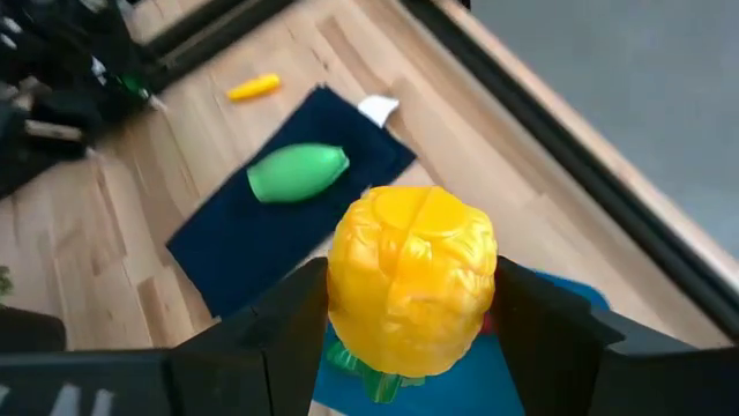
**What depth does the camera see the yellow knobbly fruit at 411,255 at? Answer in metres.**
0.085m or so.

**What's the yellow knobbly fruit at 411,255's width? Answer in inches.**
Roughly 1.6in.

